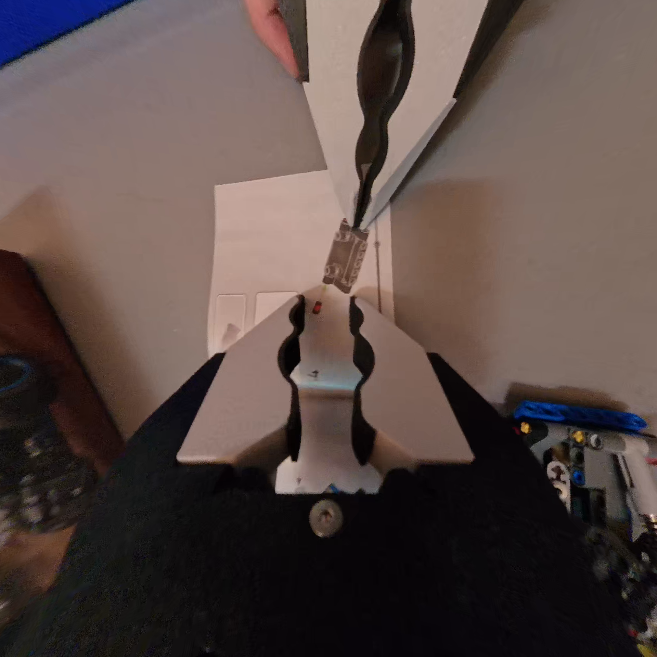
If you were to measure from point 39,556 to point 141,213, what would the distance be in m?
0.184

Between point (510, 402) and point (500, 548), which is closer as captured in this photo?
point (500, 548)

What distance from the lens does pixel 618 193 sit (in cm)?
13.6

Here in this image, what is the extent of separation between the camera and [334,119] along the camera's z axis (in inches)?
4.43

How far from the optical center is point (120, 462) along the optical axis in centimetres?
6.2

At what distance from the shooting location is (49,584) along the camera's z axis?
0.122 meters

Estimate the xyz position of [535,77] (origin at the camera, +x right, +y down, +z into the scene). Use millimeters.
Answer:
(105, -128, 140)

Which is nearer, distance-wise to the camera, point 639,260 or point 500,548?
point 500,548

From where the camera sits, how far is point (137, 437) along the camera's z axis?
0.068 m

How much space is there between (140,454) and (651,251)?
0.730ft

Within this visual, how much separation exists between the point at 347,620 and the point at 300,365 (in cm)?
12.7

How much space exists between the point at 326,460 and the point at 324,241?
0.414 ft

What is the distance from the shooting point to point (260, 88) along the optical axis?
0.533ft

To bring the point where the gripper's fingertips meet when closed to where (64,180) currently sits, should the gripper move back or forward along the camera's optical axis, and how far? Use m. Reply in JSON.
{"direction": "forward", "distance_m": 0.032}

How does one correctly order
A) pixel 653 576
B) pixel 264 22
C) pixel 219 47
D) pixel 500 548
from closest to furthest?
pixel 500 548 → pixel 653 576 → pixel 264 22 → pixel 219 47

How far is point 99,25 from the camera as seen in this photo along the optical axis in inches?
6.98

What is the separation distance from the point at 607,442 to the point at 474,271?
9.0cm

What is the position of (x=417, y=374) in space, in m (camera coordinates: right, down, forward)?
(0.029, 0.015, 0.088)

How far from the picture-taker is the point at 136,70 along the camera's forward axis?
17.4cm

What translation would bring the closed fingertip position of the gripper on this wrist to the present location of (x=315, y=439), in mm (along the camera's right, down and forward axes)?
(-8, 80, 9)

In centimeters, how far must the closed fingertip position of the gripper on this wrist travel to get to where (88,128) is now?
19.8

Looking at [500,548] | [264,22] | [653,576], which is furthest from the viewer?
[264,22]

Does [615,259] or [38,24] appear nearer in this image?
[615,259]

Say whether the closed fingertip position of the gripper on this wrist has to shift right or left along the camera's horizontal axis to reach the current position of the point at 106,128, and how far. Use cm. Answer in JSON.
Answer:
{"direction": "left", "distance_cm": 14.4}

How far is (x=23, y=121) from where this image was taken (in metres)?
0.189

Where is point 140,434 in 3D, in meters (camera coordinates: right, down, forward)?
(-0.047, 0.026, 0.068)

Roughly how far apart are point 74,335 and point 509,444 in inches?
9.82
